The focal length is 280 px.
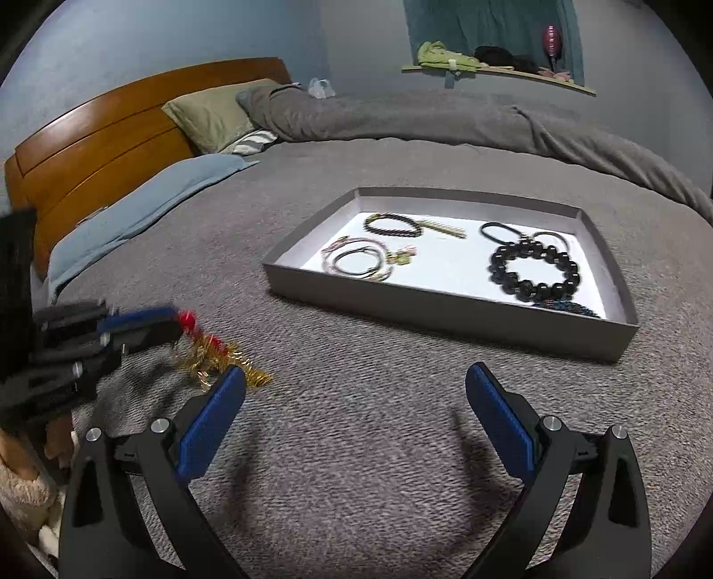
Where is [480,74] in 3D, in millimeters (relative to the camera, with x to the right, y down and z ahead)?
(975, -1680, 1433)

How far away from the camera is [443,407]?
129mm

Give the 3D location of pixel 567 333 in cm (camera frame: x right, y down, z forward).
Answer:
(12.8, 2.5, 12.6)

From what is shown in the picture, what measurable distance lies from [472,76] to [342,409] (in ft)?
7.79

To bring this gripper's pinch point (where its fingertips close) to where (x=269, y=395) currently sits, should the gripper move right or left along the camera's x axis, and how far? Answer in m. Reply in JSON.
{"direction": "left", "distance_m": 0.052}

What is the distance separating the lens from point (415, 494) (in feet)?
0.32

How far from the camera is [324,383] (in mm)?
156

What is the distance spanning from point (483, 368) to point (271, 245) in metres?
0.28

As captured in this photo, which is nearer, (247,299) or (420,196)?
(247,299)

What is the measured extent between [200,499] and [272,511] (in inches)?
1.86

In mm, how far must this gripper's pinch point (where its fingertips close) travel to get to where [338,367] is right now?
38

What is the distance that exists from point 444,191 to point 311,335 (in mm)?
228

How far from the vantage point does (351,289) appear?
0.609 feet

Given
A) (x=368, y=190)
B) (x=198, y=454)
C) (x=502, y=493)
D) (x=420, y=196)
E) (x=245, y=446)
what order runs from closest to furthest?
(x=198, y=454)
(x=502, y=493)
(x=245, y=446)
(x=420, y=196)
(x=368, y=190)

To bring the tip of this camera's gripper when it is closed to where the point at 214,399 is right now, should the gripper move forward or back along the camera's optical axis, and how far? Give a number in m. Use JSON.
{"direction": "back", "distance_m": 0.046}

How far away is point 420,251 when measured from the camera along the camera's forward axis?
25.9 centimetres

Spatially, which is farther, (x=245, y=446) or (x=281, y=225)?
(x=281, y=225)

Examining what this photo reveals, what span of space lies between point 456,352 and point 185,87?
1.49 m

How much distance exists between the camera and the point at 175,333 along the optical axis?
0.14 meters

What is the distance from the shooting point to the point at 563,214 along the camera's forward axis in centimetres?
23.5

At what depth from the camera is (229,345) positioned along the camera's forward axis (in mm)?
188

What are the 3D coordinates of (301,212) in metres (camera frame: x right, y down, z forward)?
(-0.075, -0.116, 0.384)

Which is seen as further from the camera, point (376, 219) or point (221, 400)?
point (376, 219)

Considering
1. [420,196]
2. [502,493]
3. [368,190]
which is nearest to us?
[502,493]

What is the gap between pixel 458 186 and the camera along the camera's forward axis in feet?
1.27

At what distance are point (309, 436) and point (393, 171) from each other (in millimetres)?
476

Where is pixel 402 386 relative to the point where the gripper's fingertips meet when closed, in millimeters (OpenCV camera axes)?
(26, 16, 17)
